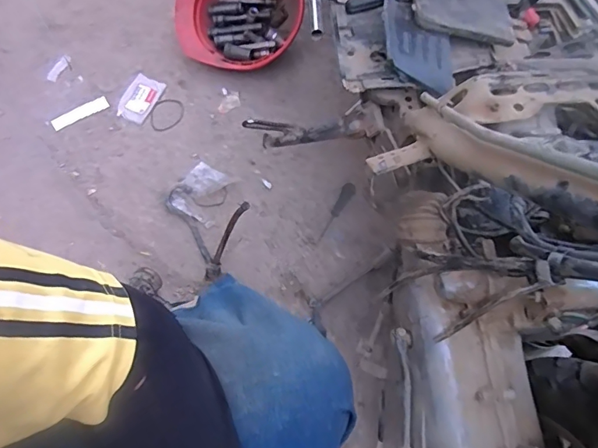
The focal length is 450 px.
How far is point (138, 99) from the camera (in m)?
1.02
